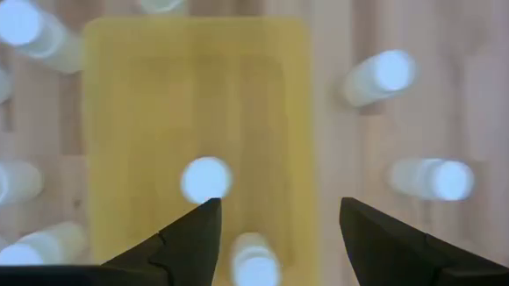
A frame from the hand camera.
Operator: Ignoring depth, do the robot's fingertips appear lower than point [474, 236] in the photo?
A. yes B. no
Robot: B
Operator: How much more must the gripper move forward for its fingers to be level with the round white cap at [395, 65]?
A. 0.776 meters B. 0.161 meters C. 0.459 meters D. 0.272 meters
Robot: B
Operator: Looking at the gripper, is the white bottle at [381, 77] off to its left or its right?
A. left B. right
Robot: B
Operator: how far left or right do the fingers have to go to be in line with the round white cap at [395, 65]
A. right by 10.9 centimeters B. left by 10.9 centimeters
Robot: A
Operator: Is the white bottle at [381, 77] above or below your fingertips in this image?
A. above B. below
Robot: A
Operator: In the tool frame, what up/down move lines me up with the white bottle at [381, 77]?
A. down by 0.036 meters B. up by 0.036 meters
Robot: B
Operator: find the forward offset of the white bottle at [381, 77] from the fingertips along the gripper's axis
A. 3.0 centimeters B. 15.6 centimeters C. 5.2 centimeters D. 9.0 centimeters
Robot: B
